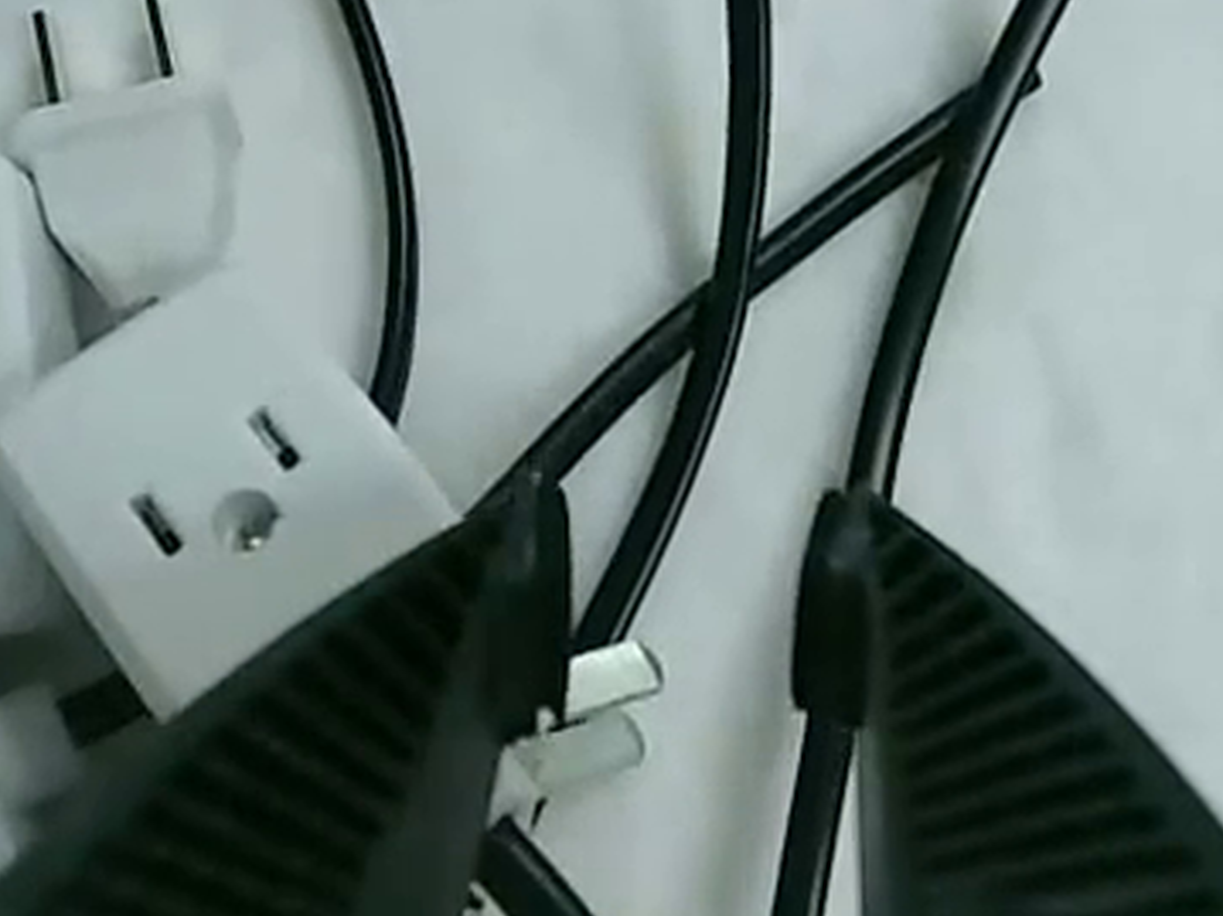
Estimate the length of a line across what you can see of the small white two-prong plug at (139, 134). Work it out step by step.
Real size ≈ 2.2 cm
Endpoints: (37, 186), (223, 93)
Size in the image = sqrt((223 - 37)^2 + (186 - 93)^2) = 208 px
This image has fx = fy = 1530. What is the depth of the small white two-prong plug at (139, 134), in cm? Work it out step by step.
Distance = focal length * real size / size in the image = 1530 * 2.2 / 208 = 16.2 cm
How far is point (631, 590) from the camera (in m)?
0.17
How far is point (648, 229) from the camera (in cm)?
18.3
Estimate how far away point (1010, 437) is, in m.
0.18
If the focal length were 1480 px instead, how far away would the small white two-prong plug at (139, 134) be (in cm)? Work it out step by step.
Distance = focal length * real size / size in the image = 1480 * 2.2 / 208 = 15.7 cm
